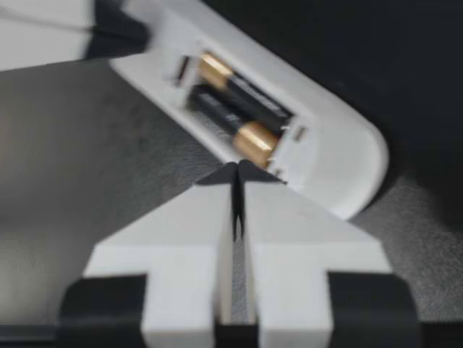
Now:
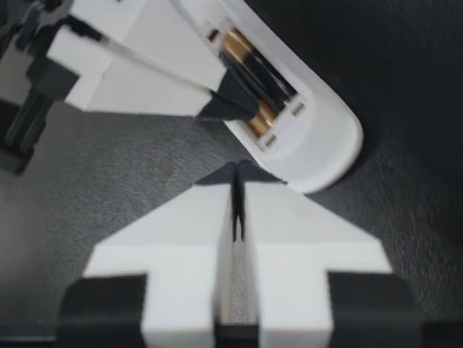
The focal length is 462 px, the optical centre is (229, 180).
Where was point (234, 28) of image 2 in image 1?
[207, 52]
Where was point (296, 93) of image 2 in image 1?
[293, 115]
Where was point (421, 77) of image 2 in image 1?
[446, 64]
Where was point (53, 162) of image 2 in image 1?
[61, 223]
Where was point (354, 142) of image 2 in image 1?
[378, 162]
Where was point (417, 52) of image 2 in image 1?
[435, 33]
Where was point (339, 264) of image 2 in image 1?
on the gripper
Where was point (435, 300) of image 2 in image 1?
out of view
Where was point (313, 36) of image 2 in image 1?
[303, 37]
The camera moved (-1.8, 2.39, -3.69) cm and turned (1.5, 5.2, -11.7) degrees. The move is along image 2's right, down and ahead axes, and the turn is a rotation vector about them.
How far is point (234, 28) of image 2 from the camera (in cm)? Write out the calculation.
Same point in image 1: (207, 52)
Lens distortion: small
Corrected for the turn = (207, 52) rotated by (-1.5, -5.2, 11.7) degrees = (191, 58)
Disparity in x = 191 - 234 = -43 px
Pixels from centre = 191 - 229 = -38 px
Depth = (focal length * move right - pixels from centre * move ahead) / disparity = (462 * (-1.8) - (-38) * (-3.69)) / (-43) = (-831.6 - 140.22) / (-43) = -971.82 / (-43) = 22.6 cm
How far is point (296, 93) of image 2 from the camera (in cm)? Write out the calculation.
Same point in image 1: (293, 115)
Lens distortion: small
Corrected for the turn = (293, 115) rotated by (-1.5, -5.2, 11.7) degrees = (261, 138)
Disparity in y = 138 - 93 = 45 px
Pixels from centre = 138 - 180 = -42 px
Depth = (focal length * move down - pixels from centre * move ahead) / disparity = (462 * 2.39 - (-42) * (-3.69)) / 45 = (1104.18 - 154.98) / 45 = 949.2 / 45 = 21.1 cm
